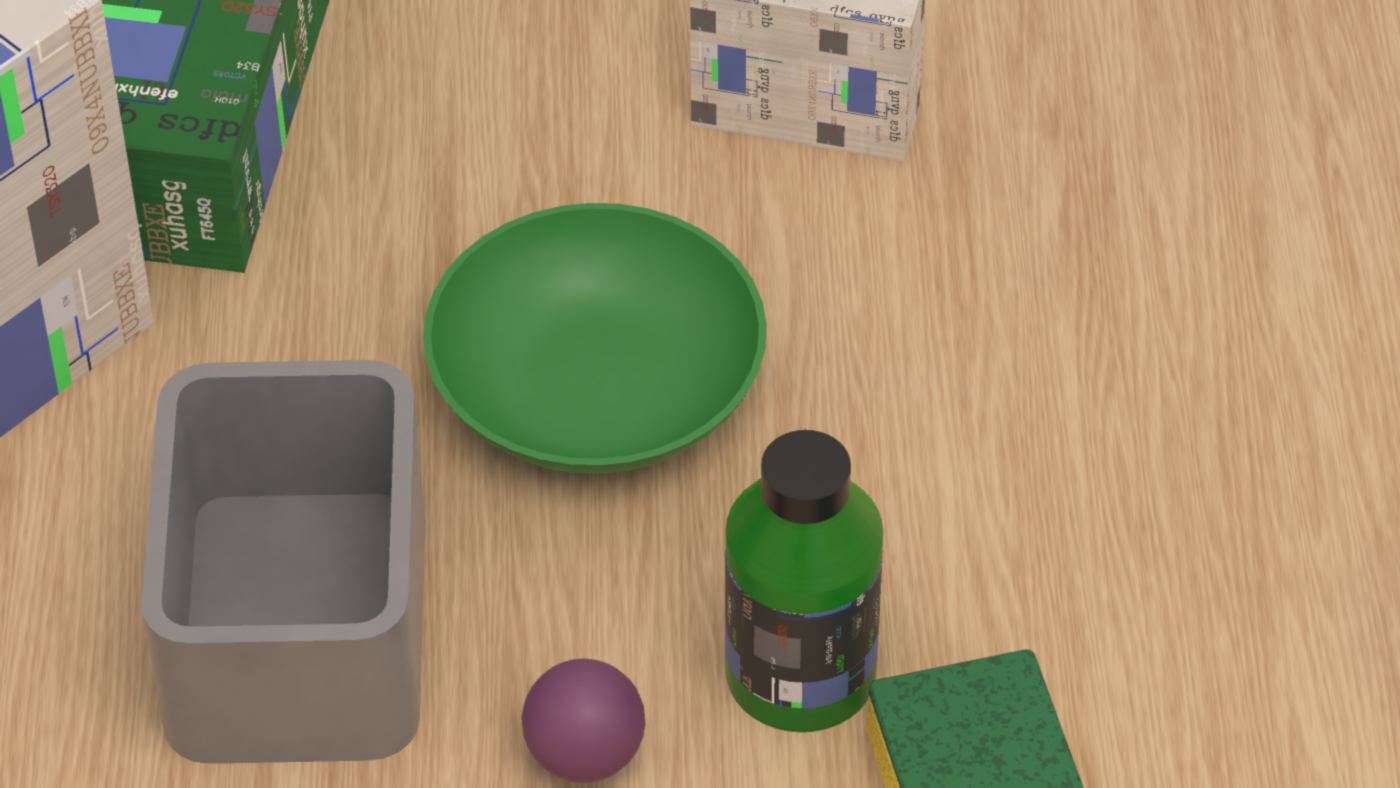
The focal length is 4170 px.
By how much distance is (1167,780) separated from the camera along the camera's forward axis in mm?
1451

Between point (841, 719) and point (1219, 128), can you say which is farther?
point (1219, 128)

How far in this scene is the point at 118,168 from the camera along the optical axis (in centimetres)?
151.3

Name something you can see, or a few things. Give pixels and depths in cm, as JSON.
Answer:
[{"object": "bin", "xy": [286, 551], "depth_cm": 151.3}, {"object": "bowl", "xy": [595, 337], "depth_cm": 157.5}]

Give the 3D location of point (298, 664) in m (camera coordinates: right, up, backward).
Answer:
(-0.136, -0.092, -1.413)

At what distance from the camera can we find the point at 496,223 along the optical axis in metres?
1.618

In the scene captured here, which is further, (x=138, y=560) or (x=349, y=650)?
(x=138, y=560)

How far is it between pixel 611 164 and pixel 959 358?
166mm

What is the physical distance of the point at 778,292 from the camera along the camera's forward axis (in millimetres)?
1594

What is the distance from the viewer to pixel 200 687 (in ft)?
4.666

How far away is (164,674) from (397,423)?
121mm

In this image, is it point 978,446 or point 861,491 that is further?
point 978,446

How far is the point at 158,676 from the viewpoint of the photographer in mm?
1429

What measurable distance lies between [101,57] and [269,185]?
16.6 centimetres

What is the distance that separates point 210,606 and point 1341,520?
41.2cm

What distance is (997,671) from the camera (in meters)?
1.445

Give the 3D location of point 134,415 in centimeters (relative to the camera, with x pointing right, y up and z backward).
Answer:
(-21.1, -0.8, -155.7)

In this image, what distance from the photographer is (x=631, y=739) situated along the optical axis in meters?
1.431
